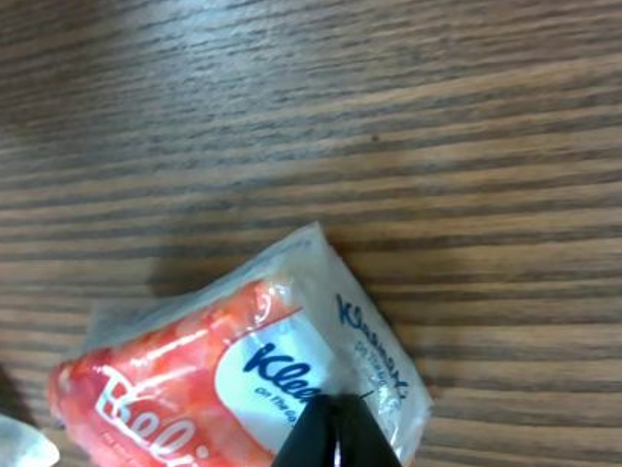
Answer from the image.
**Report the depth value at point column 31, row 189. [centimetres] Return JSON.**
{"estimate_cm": 13.9}

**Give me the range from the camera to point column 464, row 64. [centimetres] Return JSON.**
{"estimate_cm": 8.2}

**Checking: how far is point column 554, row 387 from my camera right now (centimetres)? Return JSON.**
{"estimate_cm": 10.0}

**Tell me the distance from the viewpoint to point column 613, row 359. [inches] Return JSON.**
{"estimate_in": 3.6}

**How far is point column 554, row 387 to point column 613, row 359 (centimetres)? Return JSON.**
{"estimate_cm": 1.3}

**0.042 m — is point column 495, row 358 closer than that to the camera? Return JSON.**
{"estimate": false}

